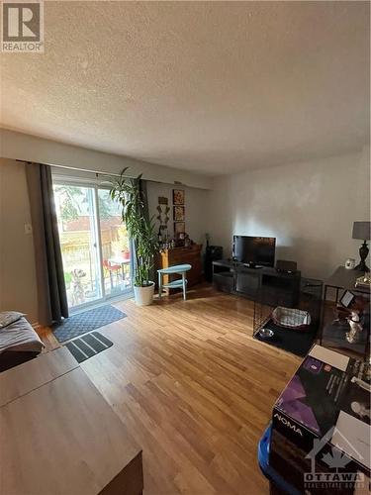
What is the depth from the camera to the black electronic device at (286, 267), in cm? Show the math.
Opposite edges: (275, 265), (297, 267)
Real size parallel to the image plane ≈ 33.7 cm
Size in the image = √((297 − 275)² + (267 − 265)²) = 22 px
Focal length ≈ 200 px
Depth = focal length × real size / size in the image = 200 × 33.7 / 22 = 306.4 cm
